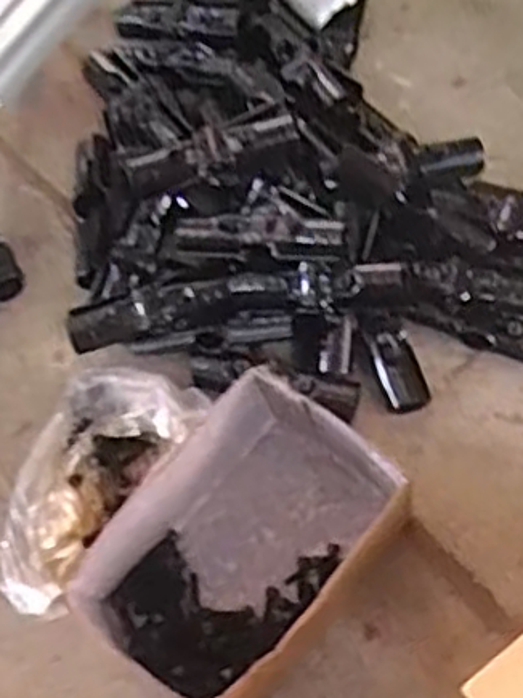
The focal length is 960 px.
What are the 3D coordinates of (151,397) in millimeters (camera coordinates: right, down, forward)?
(-80, 36, 705)

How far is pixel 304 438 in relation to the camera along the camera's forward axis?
2.307 feet

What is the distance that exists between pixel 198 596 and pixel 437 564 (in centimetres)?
17.0

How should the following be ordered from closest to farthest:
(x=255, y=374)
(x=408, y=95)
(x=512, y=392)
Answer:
(x=255, y=374) < (x=512, y=392) < (x=408, y=95)

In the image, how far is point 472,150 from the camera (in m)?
0.762

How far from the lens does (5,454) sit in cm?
74.9

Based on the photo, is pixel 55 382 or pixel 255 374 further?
pixel 55 382

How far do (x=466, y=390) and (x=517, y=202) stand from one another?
0.514 ft

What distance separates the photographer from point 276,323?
2.337 ft

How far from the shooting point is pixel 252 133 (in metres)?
0.757

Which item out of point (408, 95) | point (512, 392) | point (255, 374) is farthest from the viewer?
point (408, 95)

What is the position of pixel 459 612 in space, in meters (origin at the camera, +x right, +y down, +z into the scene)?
(0.137, 0.182, 0.645)

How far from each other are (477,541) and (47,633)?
312 mm

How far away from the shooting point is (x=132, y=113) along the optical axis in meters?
0.822

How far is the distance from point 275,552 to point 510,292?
26.2cm

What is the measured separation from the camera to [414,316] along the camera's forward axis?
2.354 ft

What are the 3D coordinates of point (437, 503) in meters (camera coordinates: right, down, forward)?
(0.126, 0.111, 0.675)

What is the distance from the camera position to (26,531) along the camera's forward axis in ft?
2.312

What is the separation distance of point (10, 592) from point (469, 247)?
417 millimetres

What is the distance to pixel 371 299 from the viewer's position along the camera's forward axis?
0.707 m

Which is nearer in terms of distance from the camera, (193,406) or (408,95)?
(193,406)

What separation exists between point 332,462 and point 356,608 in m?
0.108
